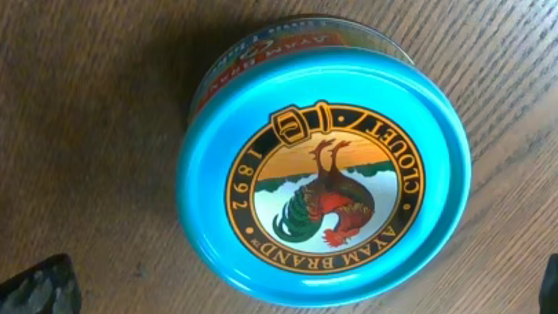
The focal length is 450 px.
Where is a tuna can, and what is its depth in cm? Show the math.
Location: (324, 175)
Endpoints: (211, 268), (417, 70)
Span in pixels = √((417 - 211)² + (268 - 70)²) = 286 px
True span ≈ 7.0 cm
Distance = focal length · true span / span in pixels = 450 · 7.0 / 286 = 11.0 cm
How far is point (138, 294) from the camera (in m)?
0.16
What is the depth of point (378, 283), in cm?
12.2
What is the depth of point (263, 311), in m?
0.17
